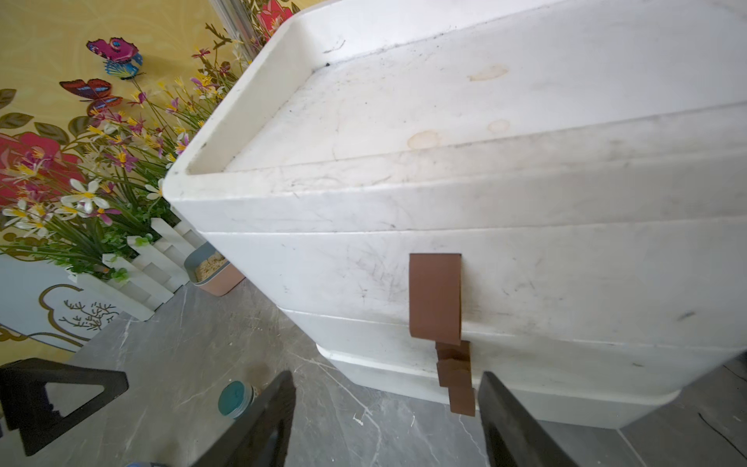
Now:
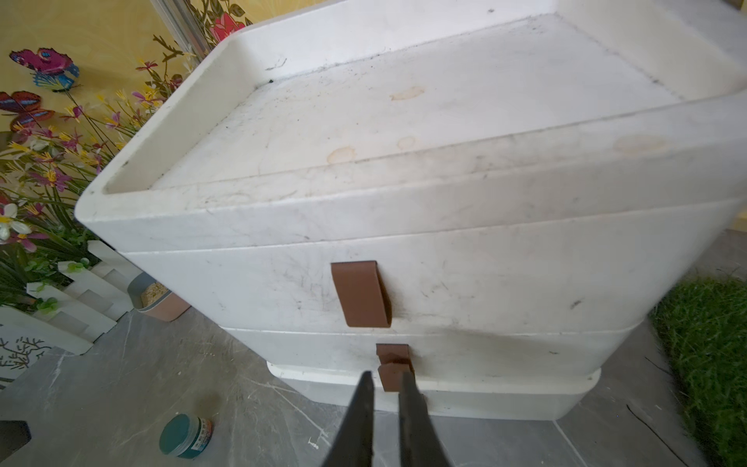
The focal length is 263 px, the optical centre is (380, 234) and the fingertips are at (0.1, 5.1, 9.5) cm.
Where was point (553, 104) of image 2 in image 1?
[679, 82]
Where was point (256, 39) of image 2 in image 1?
[317, 20]
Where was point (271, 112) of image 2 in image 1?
[334, 95]
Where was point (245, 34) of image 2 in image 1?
[306, 16]
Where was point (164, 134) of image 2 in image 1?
[235, 116]
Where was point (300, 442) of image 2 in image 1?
[345, 417]
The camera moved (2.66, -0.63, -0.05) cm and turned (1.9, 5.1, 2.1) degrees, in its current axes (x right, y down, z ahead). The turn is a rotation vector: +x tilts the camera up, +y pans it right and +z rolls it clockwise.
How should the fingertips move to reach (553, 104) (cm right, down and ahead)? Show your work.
Match in image 1: (679, 82)
Lens distortion: small
Without the rotation = (679, 82) rotated by (-1.9, -5.1, -2.1) degrees = (621, 97)
Shift in x = 621 − 553 = 68 px
Pixels from centre = 621 − 380 = 241 px
Depth = (focal length × move right − pixels from centre × move ahead) / shift = (263 × 2.66 − 241 × (-0.05)) / 68 = (699.58 − (-12.05)) / 68 = 711.63 / 68 = 10.5 cm
Right of the camera ≈ 6.9 cm
Down from the camera ≈ -4.9 cm
Offset = (right, down, depth) − fingertips = (6.9, -4.9, 10.5) − (0.1, 5.1, 9.5) = (6.8, -10.0, 1.0) cm
Would the fingertips close on that exact spot? no
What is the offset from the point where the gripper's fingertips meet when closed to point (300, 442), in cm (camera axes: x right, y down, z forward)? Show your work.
Match in image 1: (345, 417)
Lens distortion: small
Without the rotation = (345, 417) rotated by (-1.9, -5.1, -2.1) degrees = (327, 435)
Shift in x = 327 − 300 = 27 px
Pixels from centre = 327 − 380 = -53 px
Depth = (focal length × move right − pixels from centre × move ahead) / shift = (263 × 2.66 − (-53) × (-0.05)) / 27 = (699.58 − 2.65) / 27 = 696.93 / 27 = 25.8 cm
Right of the camera ≈ -8.0 cm
Down from the camera ≈ 19.1 cm
Offset = (right, down, depth) − fingertips = (-8.0, 19.1, 25.8) − (0.1, 5.1, 9.5) = (-8.1, 14.0, 16.3) cm
Would the fingertips close on that exact spot? no
